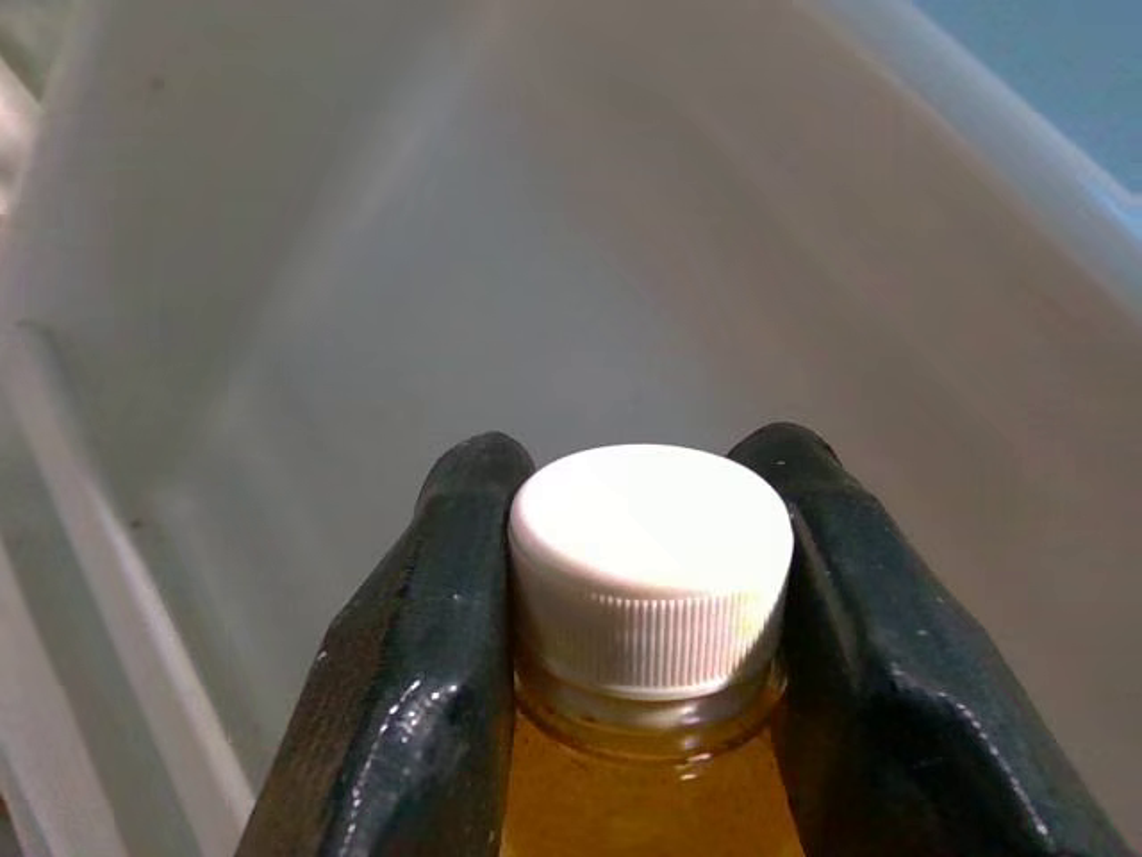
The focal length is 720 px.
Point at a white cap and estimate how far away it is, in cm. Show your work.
Pixel: (652, 552)
Opposite edges: (514, 572), (786, 572)
Apparent span = 786 - 514 = 272 px
Physical span ~ 2.5 cm
Depth = focal length * physical span / apparent span = 720 * 2.5 / 272 = 6.6 cm
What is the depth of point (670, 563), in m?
0.06
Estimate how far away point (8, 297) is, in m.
0.20
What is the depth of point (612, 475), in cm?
7.4
